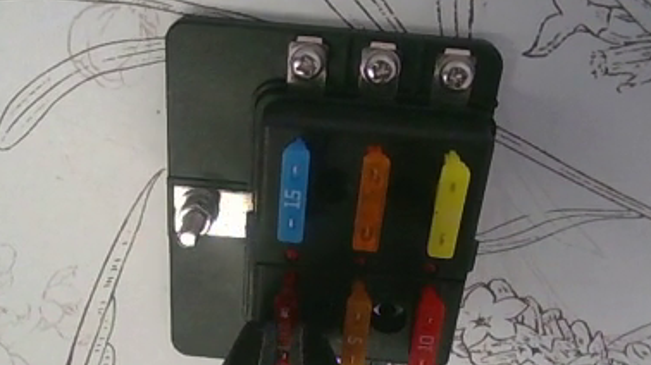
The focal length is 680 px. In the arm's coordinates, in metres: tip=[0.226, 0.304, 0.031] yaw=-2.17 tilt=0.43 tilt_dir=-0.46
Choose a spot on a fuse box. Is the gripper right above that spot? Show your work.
Fuse box: at (331, 150)
Going straight down, the gripper lands at: (274, 281)
Gap right in the picture ≈ 0.015 m
Gap up in the picture ≈ 0.040 m
Picture right, in the arm's axes = (cos(yaw), sin(yaw)) = (cos(-2.17), sin(-2.17)) = (-0.564, -0.826)
Picture up, in the arm's axes = (-sin(yaw), cos(yaw)) = (0.826, -0.564)
Move = gap right × picture right + gap up × picture up = 0.015 × (-0.564, -0.826) + 0.040 × (0.826, -0.564) = (0.025, -0.035) m
New position = tip + move = (0.226, 0.304) + (0.025, -0.035) = (0.251, 0.269) m
Length of the move = √(0.025² + (-0.035)²) = 0.043 m
Lined up (within 0.02 m)? 0.043 ≥ 0.02, so no
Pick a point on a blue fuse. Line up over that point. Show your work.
Blue fuse: at (297, 157)
Going straight down, the gripper lands at: (274, 281)
Gap right in the picture ≈ 0.008 m
Gap up in the picture ≈ 0.040 m
Picture right, in the arm's axes = (cos(yaw), sin(yaw)) = (cos(-2.17), sin(-2.17)) = (-0.564, -0.826)
Picture up, in the arm's axes = (-sin(yaw), cos(yaw)) = (0.826, -0.564)
Move = gap right × picture right + gap up × picture up = 0.008 × (-0.564, -0.826) + 0.040 × (0.826, -0.564) = (0.029, -0.029) m
New position = tip + move = (0.226, 0.304) + (0.029, -0.029) = (0.255, 0.275) m
Length of the move = √(0.029² + (-0.029)²) = 0.041 m
Lined up to begin with (within 0.02 m)? 0.041 ≥ 0.02, so no
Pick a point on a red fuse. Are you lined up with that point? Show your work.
Red fuse: at (431, 309)
Going straight down, the gripper lands at: (274, 281)
Gap right in the picture ≈ 0.037 m
Gap up in the picture ≈ 0.005 m (measured in the arm's xy plane; from this camera angle, the point appears below the landing spot)
Picture right, in the arm's axes = (cos(yaw), sin(yaw)) = (cos(-2.17), sin(-2.17)) = (-0.564, -0.826)
Picture up, in the arm's axes = (-sin(yaw), cos(yaw)) = (0.826, -0.564)
Move = gap right × picture right + gap up × picture up = 0.037 × (-0.564, -0.826) + 0.005 × (0.826, -0.564) = (-0.017, -0.033) m
New position = tip + move = (0.226, 0.304) + (-0.017, -0.033) = (0.209, 0.271) m
Length of the move = √((-0.017)² + (-0.033)²) = 0.037 m
Lined up (within 0.02 m)? 0.037 ≥ 0.02, so no
